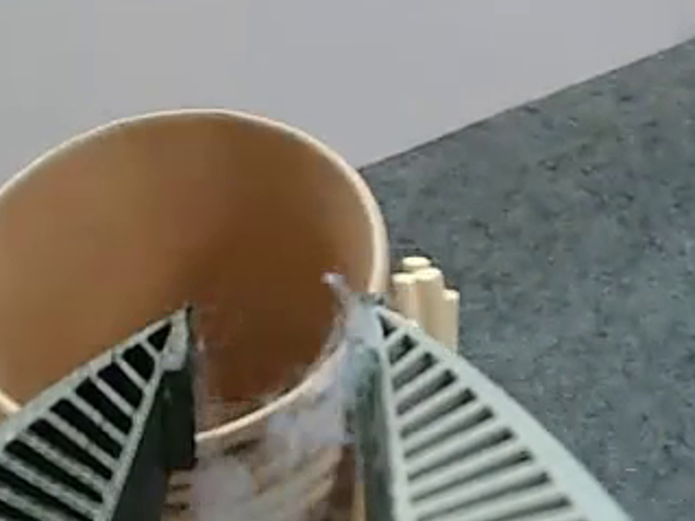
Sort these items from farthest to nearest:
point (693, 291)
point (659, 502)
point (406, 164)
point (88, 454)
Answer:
point (406, 164) > point (693, 291) > point (659, 502) > point (88, 454)

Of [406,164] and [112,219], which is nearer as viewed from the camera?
[112,219]

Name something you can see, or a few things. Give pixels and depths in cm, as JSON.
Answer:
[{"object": "paper cup", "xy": [101, 232], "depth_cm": 19.8}]

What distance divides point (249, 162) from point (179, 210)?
0.068ft

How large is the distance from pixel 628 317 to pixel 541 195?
75 millimetres

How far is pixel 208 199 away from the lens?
201 mm

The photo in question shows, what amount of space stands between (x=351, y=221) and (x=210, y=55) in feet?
0.75

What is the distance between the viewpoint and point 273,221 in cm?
20.0

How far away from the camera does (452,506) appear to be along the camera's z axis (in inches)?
3.80

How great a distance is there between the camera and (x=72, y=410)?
4.34 inches

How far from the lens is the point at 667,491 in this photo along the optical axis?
0.33 meters

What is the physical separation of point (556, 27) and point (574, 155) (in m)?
0.06

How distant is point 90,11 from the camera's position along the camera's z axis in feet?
1.16

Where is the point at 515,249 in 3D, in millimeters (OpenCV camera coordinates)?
(68, -5, 414)

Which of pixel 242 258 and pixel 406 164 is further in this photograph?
pixel 406 164

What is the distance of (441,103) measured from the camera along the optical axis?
460 mm

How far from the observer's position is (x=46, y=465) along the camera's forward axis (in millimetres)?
102

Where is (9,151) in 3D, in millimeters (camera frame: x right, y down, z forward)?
(-131, -42, 370)
